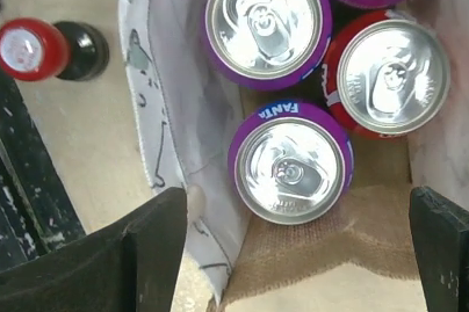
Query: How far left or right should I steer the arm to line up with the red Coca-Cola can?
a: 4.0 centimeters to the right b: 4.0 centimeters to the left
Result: a
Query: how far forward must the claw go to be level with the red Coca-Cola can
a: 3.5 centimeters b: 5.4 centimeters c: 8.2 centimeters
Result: c
